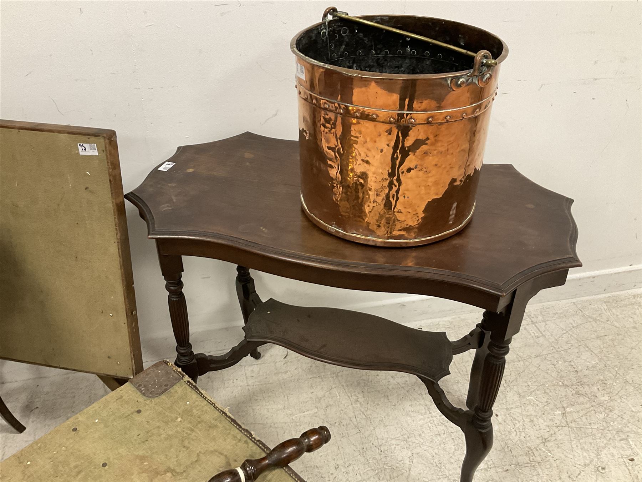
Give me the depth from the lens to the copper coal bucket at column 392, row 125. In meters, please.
1.42 m
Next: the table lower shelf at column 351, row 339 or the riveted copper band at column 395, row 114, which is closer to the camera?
The riveted copper band
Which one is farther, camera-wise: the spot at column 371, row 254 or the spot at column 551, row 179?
The spot at column 551, row 179
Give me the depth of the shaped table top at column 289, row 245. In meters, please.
1.58 m
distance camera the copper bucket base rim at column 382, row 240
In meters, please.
1.56 m
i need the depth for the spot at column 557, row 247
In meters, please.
1.58 m
